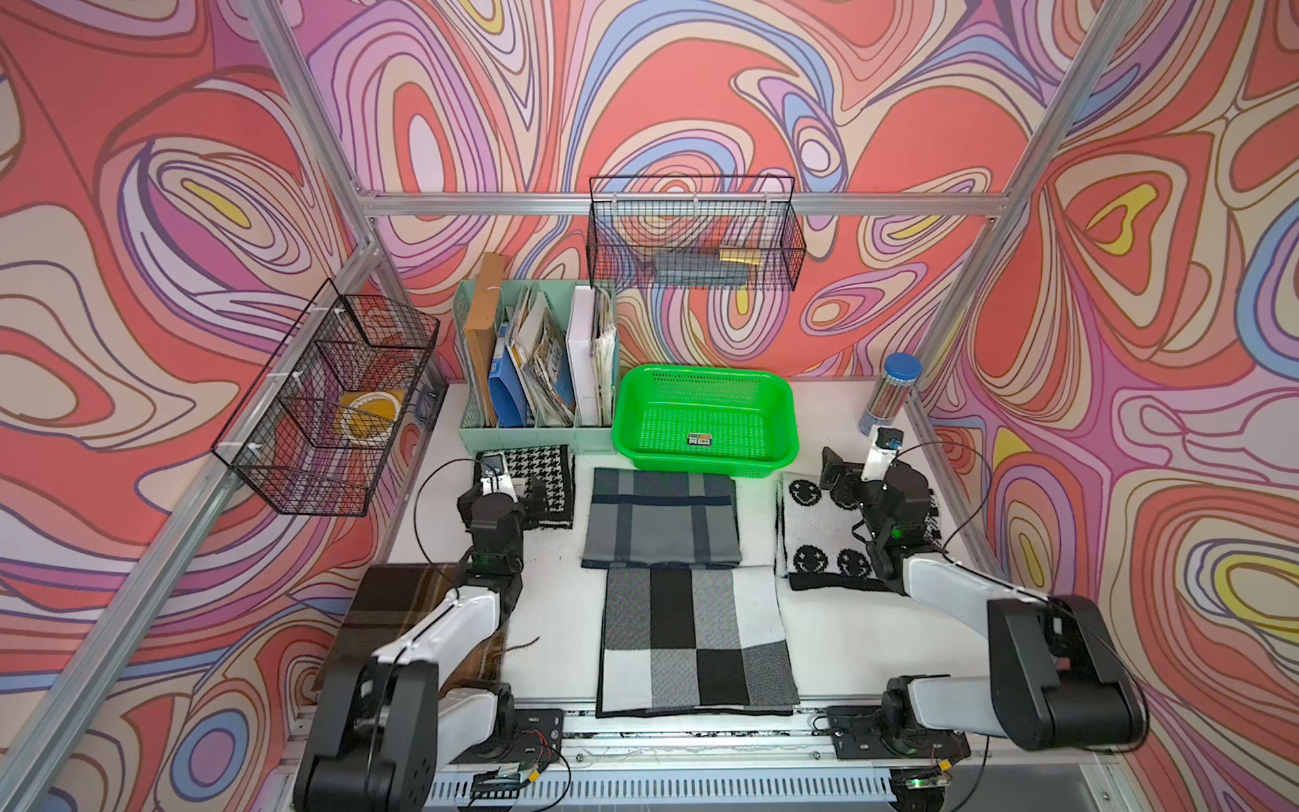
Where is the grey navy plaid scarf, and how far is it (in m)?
(653, 518), 0.966 m
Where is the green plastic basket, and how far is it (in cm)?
(676, 421), 114.3 cm
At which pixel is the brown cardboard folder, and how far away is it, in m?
(484, 323), 0.860 m
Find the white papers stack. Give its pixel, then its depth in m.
(590, 330), 0.953 m
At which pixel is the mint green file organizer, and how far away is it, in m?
(536, 363), 0.954 m
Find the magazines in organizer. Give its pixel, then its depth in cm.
(541, 350), 98.2 cm
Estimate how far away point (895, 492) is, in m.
0.690
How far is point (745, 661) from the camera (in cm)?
79.9
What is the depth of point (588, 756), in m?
0.735
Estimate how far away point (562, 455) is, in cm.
101.8
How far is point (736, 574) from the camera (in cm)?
88.1
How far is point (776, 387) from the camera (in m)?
1.105
